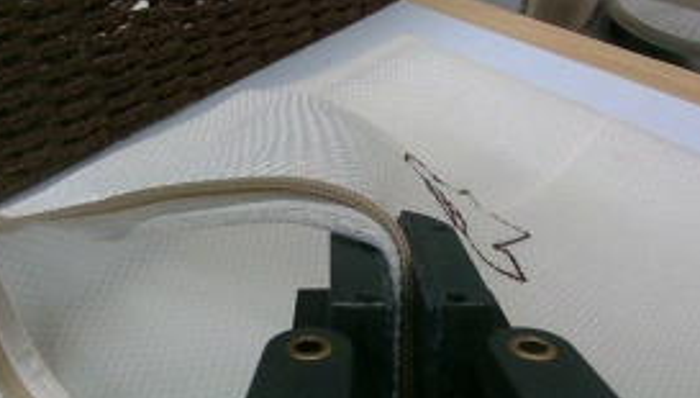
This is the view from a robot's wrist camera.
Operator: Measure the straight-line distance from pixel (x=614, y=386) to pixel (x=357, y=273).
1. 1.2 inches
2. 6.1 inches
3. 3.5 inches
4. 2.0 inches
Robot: 2. 6.1 inches
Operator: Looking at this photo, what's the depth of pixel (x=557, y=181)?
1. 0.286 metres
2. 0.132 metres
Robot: 1. 0.286 metres
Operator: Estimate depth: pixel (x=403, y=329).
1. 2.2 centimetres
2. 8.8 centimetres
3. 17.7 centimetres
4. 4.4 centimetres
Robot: 2. 8.8 centimetres
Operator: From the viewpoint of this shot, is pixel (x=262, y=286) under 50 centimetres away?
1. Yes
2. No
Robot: 1. Yes
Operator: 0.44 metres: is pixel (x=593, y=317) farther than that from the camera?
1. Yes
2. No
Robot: 2. No
